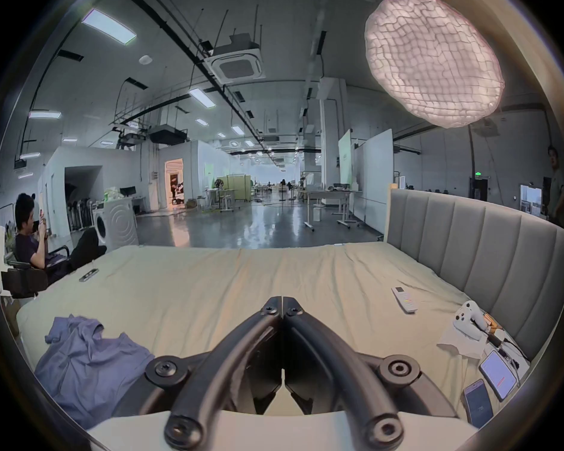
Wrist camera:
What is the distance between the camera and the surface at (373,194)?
About 2.871 metres.
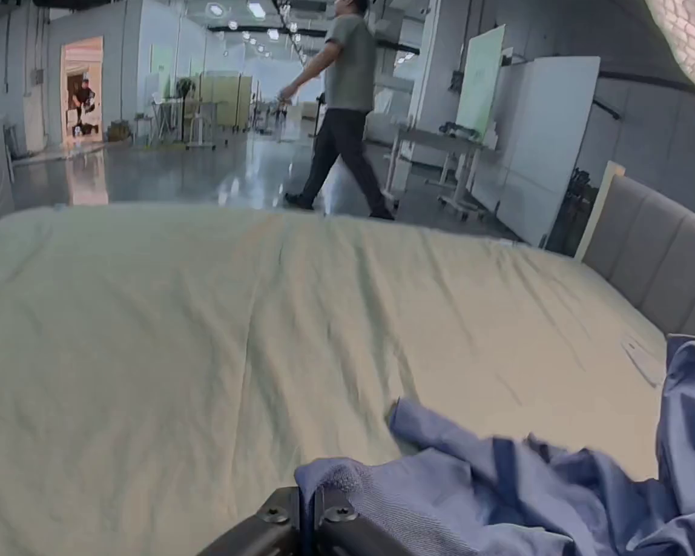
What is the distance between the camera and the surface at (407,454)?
About 0.312 metres.
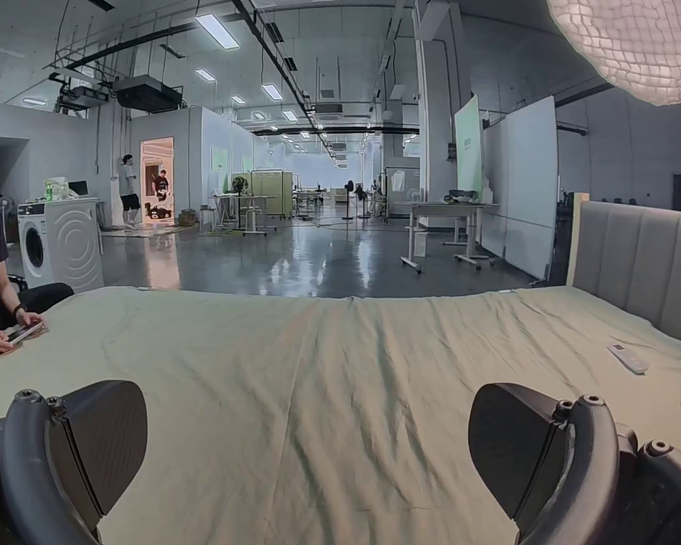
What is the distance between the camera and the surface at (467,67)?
About 4.910 metres.
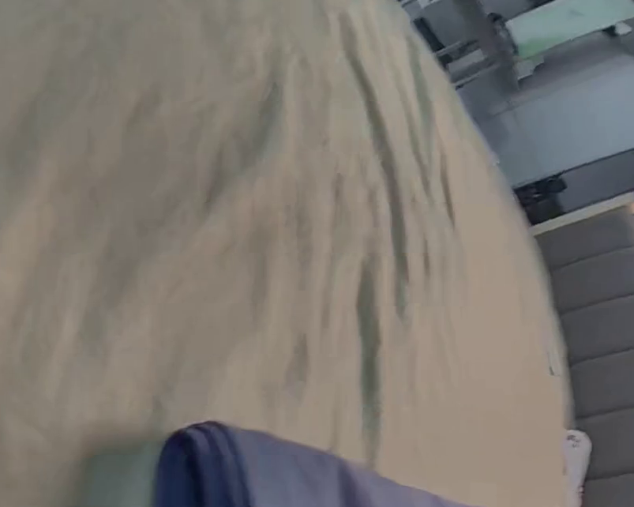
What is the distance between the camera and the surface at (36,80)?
About 0.132 metres.
